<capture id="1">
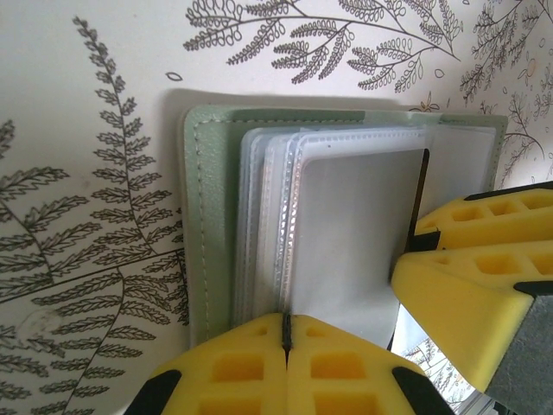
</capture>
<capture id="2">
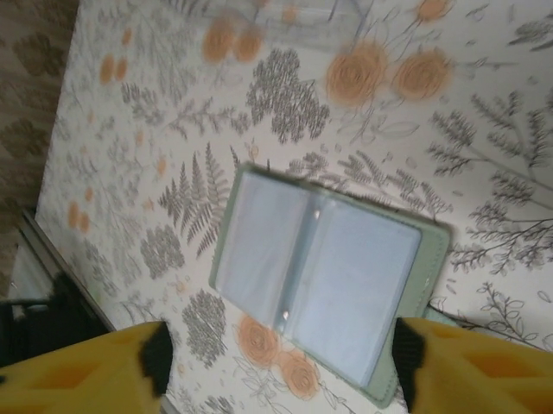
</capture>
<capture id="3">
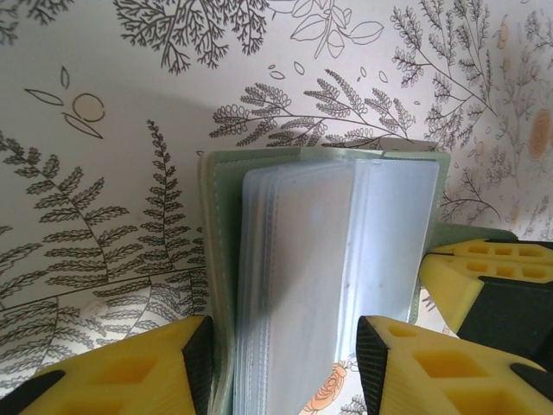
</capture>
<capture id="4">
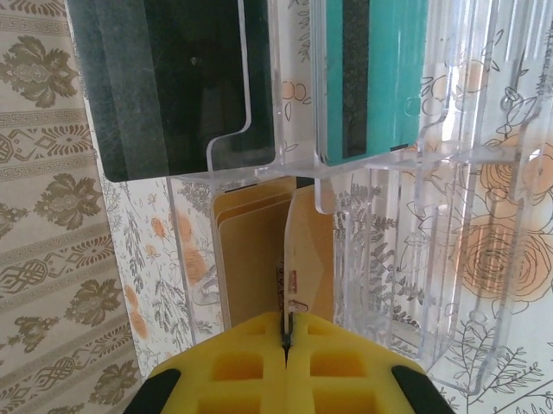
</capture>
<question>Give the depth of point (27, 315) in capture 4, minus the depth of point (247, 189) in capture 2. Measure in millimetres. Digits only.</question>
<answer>132</answer>
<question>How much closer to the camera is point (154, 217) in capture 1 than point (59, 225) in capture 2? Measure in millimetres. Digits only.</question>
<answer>422</answer>
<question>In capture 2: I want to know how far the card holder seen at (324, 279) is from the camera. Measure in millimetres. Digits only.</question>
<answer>209</answer>
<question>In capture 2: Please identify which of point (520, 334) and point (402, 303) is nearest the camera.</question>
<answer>point (520, 334)</answer>
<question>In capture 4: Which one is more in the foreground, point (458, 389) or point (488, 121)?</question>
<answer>point (488, 121)</answer>
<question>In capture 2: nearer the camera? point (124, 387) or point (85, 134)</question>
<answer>point (124, 387)</answer>
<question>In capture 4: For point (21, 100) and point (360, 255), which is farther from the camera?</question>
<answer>point (21, 100)</answer>
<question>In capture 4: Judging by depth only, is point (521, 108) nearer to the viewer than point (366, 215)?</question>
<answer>yes</answer>
